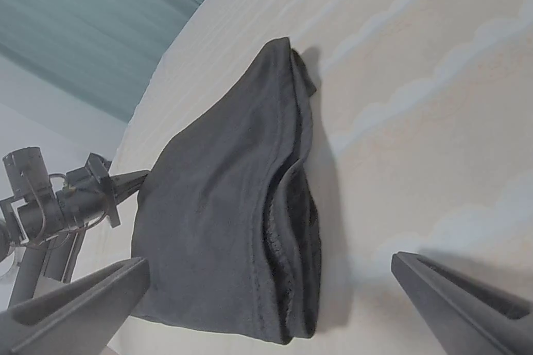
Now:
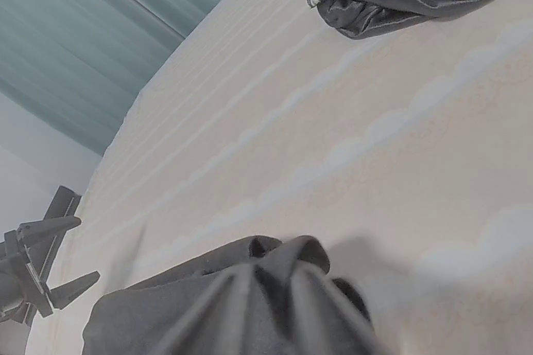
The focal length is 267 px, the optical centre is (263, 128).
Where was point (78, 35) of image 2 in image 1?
[99, 10]
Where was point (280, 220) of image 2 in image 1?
hidden
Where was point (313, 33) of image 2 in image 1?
out of view
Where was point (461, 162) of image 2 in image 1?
[357, 8]
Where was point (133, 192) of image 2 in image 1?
[173, 113]
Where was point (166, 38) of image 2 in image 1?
[182, 5]
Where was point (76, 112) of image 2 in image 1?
[101, 84]
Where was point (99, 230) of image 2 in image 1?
[142, 154]
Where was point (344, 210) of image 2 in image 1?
[306, 47]
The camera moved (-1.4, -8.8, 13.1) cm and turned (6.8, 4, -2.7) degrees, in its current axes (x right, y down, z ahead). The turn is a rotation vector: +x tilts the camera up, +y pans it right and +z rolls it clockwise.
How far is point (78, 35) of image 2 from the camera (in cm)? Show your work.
In image 1: (99, 10)
Lens distortion: too large to triangulate
Estimated depth ≈ 153.0 cm
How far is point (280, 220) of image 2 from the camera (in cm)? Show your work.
In image 1: hidden, so can't triangulate
Estimated depth ≈ 15.7 cm
